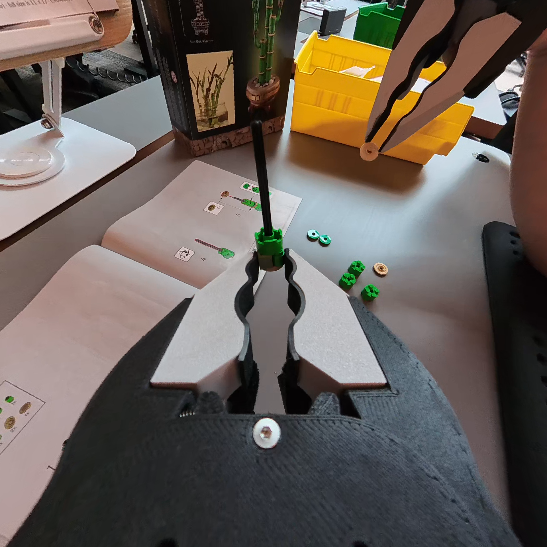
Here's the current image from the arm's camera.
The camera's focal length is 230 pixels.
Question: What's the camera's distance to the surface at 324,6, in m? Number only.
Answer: 1.002

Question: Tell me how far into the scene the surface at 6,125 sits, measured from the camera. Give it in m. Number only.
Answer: 1.273

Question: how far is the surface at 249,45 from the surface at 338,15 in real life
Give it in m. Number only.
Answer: 0.770

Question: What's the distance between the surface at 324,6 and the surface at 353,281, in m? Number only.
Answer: 1.398

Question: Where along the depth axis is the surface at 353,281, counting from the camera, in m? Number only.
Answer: 0.256

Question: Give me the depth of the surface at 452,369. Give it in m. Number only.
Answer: 0.227

